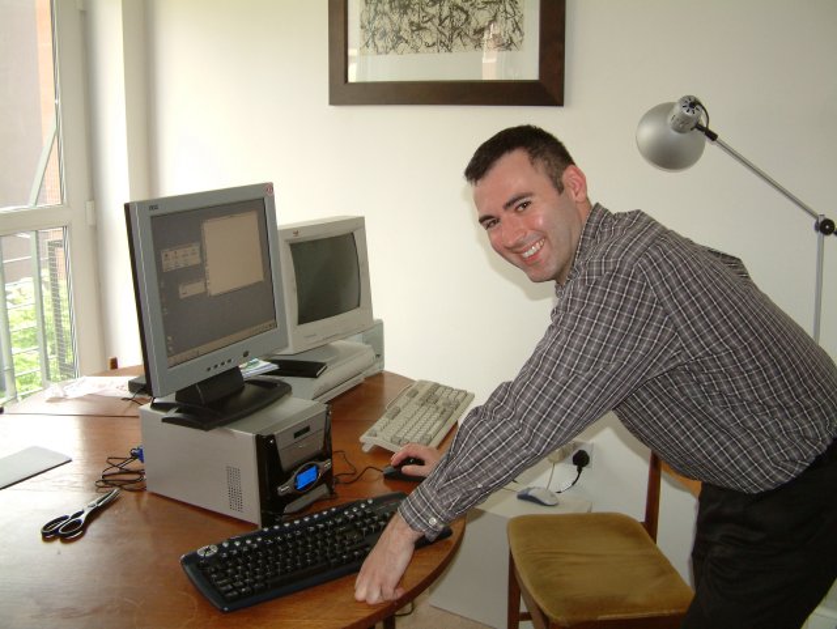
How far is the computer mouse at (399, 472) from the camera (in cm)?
167.7
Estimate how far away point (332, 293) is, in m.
2.242
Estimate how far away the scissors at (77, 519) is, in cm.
145.4
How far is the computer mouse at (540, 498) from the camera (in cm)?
256.0
